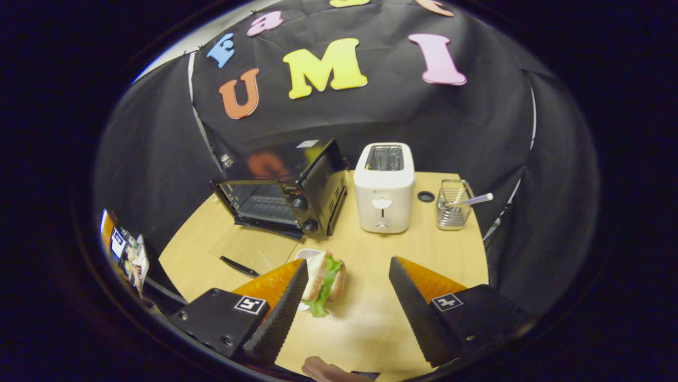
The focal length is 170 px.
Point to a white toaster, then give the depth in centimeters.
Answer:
(383, 185), 31.8 centimeters

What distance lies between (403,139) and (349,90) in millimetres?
330

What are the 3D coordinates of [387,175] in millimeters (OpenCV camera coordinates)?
(94, -45, 338)

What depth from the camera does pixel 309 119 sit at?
0.700 meters

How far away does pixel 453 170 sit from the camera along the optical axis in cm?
67.9

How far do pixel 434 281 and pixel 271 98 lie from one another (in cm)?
88.8

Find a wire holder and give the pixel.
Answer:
(453, 209)

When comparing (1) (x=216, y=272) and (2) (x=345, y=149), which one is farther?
(2) (x=345, y=149)

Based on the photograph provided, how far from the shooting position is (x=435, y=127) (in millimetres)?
591

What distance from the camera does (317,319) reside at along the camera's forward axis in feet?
0.779

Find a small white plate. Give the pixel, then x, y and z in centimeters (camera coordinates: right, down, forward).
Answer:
[306,254], at (-7.6, 14.9, 34.8)

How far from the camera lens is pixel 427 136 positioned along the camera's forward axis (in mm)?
628

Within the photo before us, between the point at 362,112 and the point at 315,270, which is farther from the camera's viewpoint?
the point at 362,112

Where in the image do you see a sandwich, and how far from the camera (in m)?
(326, 281), 0.221 m

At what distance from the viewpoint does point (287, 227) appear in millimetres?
434

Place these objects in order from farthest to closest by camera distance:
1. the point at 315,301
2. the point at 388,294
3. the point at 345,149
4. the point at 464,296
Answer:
the point at 345,149 > the point at 388,294 > the point at 315,301 > the point at 464,296

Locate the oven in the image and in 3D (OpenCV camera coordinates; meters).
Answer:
[296, 185], at (-0.081, -0.018, 0.307)

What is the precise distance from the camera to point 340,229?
437mm

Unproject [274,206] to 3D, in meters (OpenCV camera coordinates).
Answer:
(-0.210, 0.043, 0.511)

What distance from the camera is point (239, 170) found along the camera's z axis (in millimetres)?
412

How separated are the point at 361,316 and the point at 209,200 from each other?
95.1 centimetres

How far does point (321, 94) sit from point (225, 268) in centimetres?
80.4
